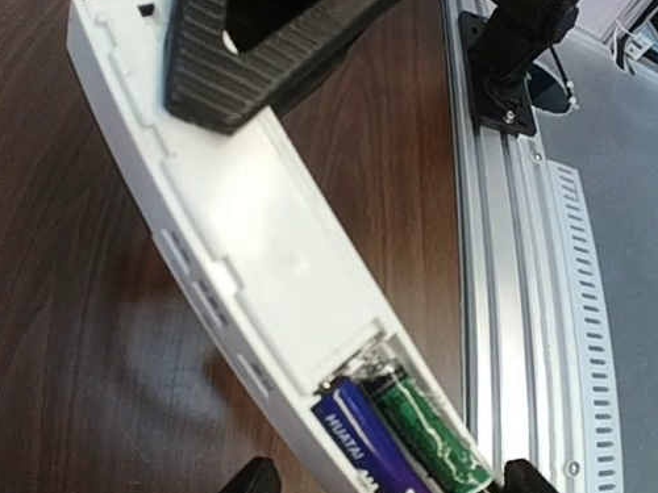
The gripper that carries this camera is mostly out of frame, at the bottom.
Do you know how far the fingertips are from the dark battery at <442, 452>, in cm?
1.9 cm.
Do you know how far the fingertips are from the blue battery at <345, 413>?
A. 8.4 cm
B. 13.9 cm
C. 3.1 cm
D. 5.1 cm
C
